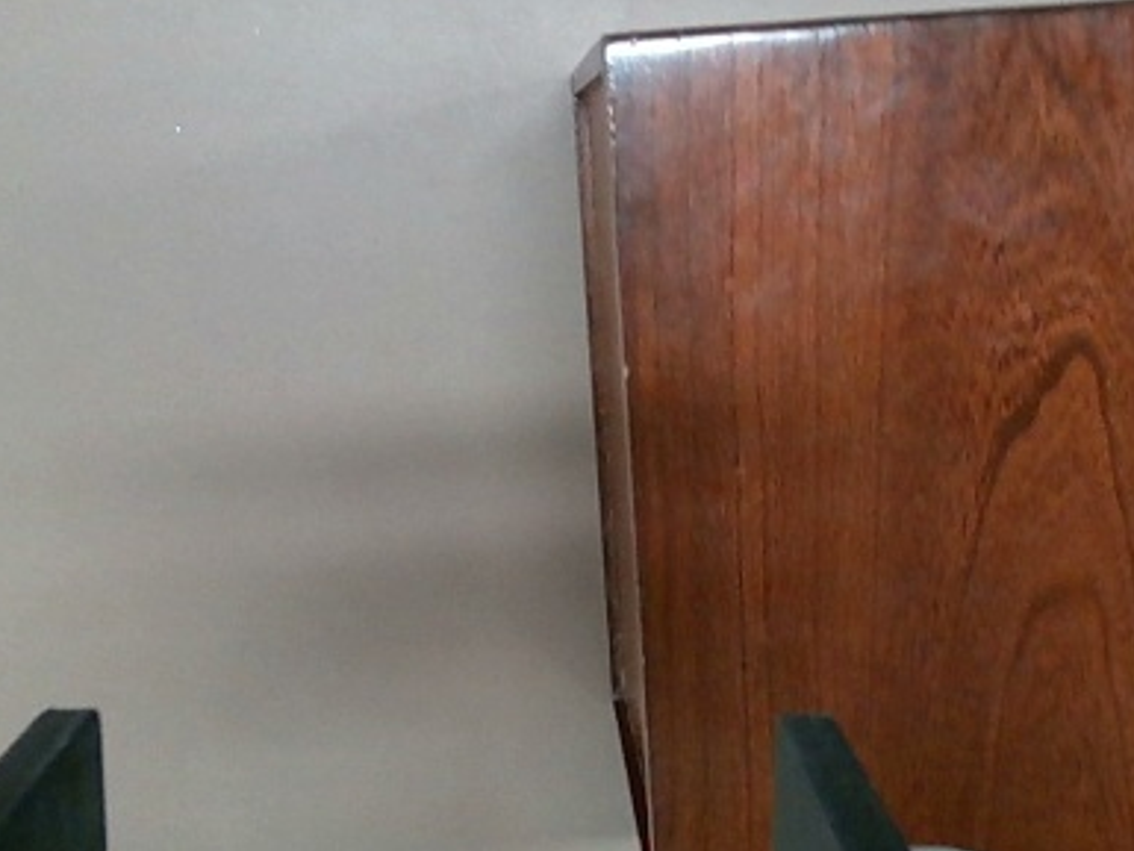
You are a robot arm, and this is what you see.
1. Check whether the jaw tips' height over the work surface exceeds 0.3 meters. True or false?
True
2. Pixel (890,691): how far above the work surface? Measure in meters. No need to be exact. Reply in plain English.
It's 0.21 meters up.
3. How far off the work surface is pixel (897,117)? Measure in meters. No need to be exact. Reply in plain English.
It's 0.21 meters up.
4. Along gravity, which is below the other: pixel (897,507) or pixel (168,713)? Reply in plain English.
It's pixel (168,713).
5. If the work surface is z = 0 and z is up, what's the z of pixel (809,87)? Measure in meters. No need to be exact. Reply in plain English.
Its height is 0.21 meters.
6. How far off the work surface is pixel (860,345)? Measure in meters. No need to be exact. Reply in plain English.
It's 0.21 meters up.
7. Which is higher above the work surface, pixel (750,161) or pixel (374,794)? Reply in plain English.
It's pixel (750,161).
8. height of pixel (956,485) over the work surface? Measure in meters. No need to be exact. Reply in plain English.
Its height is 0.21 meters.
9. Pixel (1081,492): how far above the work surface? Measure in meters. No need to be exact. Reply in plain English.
It's 0.21 meters up.
